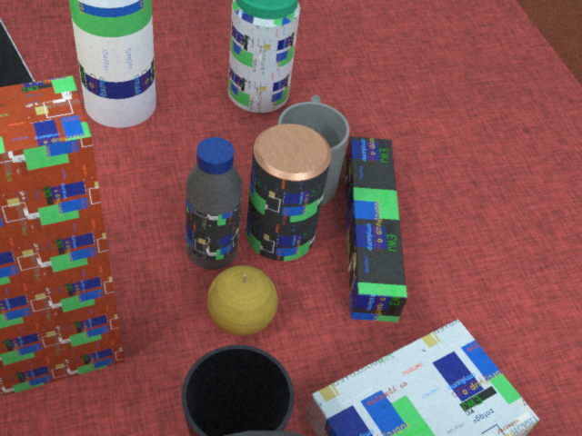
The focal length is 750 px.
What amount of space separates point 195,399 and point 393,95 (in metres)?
0.477

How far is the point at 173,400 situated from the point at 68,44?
46.5 centimetres

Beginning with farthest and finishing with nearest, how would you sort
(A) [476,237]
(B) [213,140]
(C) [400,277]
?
(A) [476,237] → (C) [400,277] → (B) [213,140]

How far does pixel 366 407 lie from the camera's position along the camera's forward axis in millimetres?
576

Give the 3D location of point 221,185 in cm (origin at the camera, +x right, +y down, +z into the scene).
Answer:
(-5.7, -2.6, 61.3)

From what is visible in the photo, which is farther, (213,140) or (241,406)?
(213,140)

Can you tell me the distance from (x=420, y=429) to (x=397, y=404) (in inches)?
0.98

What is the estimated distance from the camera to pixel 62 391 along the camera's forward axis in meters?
0.602

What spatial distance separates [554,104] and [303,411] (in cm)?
50.4

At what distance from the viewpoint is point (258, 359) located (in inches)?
20.46

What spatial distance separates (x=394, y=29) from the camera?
3.123 ft

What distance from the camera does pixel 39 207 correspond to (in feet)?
1.469

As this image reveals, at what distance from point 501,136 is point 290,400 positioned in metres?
0.474

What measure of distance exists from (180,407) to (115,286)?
131mm

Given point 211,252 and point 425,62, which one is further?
point 425,62

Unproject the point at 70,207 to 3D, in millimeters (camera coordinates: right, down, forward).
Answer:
(-134, -6, 457)

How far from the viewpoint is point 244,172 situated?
772 mm

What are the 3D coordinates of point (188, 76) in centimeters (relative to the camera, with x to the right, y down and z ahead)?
(-11.7, -16.1, 85.6)

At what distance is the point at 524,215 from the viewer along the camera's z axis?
2.538ft

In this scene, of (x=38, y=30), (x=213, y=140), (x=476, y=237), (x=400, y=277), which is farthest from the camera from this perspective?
(x=38, y=30)

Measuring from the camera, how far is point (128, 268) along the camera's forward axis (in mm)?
683

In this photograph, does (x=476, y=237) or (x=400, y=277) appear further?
(x=476, y=237)

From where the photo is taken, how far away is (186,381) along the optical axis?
496 millimetres
